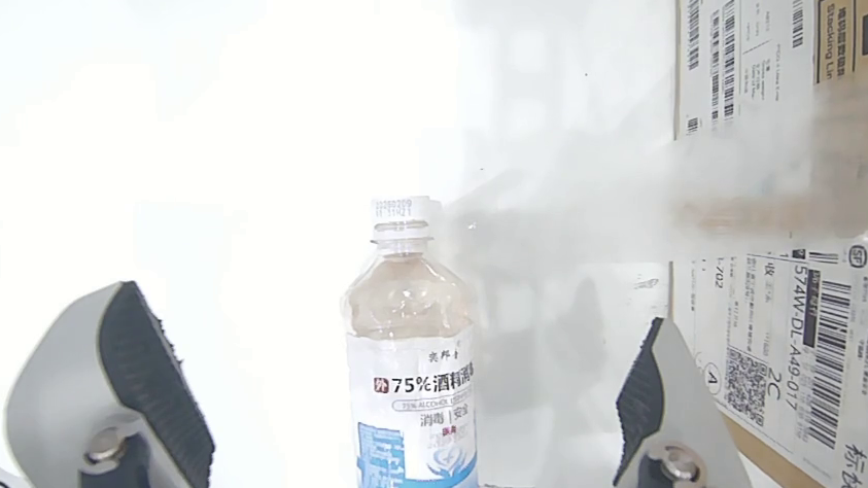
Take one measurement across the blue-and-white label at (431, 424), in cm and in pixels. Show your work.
Physical span: about 5.9 cm
Edge pixels: (355, 430), (474, 422)
Span in the image = sqrt((474 - 355)^2 + (430 - 422)^2) = 119 px
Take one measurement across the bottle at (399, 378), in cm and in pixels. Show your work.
Physical span: about 6.1 cm
Edge pixels: (349, 383), (473, 373)
Span in the image = sqrt((473 - 349)^2 + (383 - 373)^2) = 124 px
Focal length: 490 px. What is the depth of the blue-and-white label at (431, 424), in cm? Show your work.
Distance = focal length * physical span / span in the image = 490 * 5.9 / 119 = 24.3 cm
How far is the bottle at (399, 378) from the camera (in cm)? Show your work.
Distance = focal length * physical span / span in the image = 490 * 6.1 / 124 = 24.1 cm
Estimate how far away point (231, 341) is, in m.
0.295
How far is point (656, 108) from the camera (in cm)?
25.5
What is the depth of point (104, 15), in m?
0.263
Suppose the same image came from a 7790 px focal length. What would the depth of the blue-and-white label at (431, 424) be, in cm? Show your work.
Distance = focal length * physical span / span in the image = 7790 * 5.9 / 119 = 386.2 cm
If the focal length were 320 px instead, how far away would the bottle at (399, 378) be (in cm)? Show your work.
Distance = focal length * physical span / span in the image = 320 * 6.1 / 124 = 15.7 cm
